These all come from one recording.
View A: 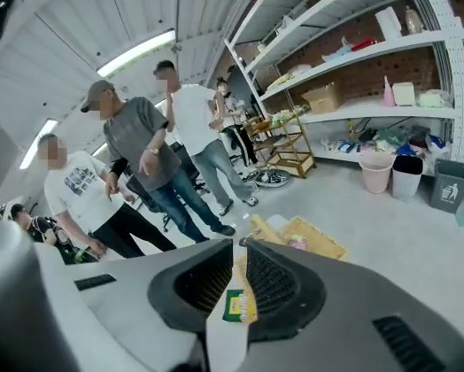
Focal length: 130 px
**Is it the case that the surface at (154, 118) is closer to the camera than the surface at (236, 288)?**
no

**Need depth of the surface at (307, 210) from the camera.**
3.5 feet

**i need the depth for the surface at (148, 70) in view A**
6.7 feet

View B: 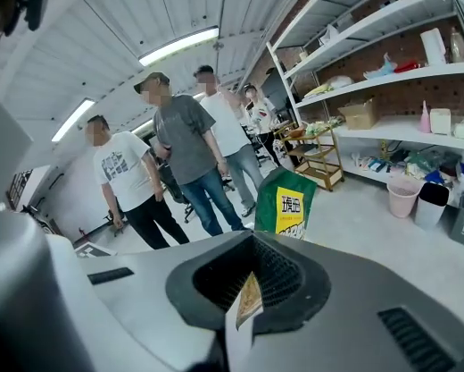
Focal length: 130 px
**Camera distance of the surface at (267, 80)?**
6.7 feet

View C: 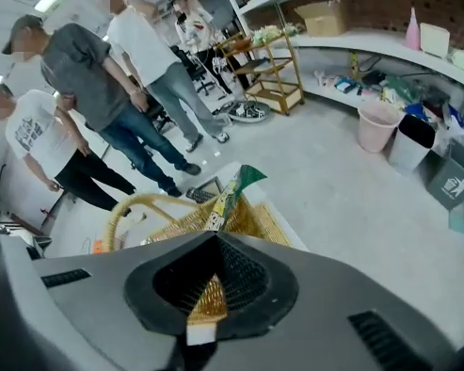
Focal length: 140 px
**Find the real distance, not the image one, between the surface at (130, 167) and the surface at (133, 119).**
5.8 feet

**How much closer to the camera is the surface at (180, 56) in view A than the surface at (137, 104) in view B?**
2.6 feet

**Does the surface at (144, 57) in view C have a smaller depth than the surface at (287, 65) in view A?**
yes

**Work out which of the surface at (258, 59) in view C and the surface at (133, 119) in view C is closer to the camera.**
the surface at (133, 119) in view C

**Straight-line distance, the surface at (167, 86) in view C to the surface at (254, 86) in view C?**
3.5 feet

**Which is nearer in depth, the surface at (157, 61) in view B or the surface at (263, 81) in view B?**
the surface at (157, 61) in view B

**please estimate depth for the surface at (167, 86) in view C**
2.9 feet

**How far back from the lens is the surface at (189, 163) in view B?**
3.2 feet

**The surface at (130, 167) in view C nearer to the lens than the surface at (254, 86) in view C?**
no

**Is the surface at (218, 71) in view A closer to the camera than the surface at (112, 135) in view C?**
no

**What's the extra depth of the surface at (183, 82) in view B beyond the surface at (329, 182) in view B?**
6.2 feet

